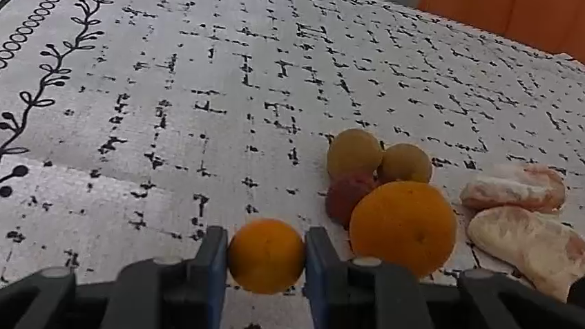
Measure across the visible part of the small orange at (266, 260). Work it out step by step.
True size ≈ 2.0 cm
Edge pixels: (266, 218), (266, 295)
Size in the image = 295 - 218 = 77 px
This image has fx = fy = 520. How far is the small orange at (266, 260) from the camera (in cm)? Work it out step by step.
Distance = focal length · true size / size in the image = 520 · 2.0 / 77 = 13.5 cm
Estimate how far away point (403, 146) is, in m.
0.252
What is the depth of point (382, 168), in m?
0.247
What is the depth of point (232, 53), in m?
0.333
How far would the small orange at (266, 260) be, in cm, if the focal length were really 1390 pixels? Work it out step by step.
Distance = focal length · true size / size in the image = 1390 · 2.0 / 77 = 36.1 cm
